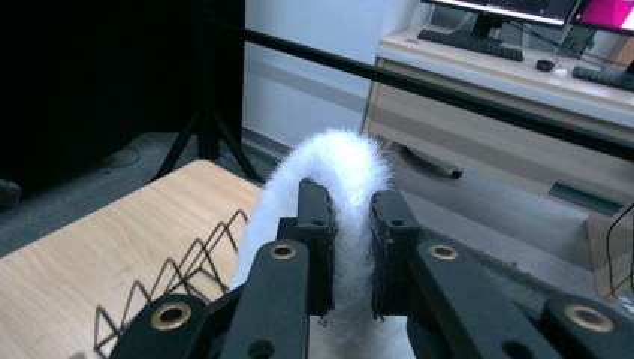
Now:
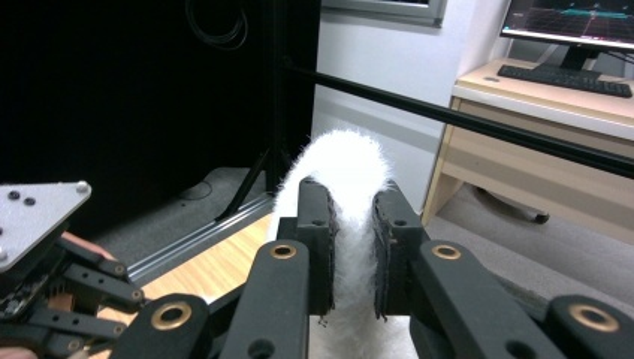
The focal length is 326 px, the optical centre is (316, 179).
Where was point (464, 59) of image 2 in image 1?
[387, 20]
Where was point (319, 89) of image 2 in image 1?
[249, 47]
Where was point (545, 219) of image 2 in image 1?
[459, 174]
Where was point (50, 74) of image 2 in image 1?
out of view
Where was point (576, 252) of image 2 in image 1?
[482, 201]
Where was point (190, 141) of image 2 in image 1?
[110, 101]
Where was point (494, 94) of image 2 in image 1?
[415, 56]
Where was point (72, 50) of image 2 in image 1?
out of view
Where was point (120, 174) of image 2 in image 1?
[25, 136]
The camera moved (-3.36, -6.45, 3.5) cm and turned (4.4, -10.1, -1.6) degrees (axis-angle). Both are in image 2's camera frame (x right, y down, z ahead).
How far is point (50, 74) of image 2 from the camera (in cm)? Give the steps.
In image 1: out of view, so can't triangulate
Depth ≈ 102.3 cm
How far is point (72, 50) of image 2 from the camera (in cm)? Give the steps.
In image 1: out of view, so can't triangulate
Depth ≈ 104.0 cm
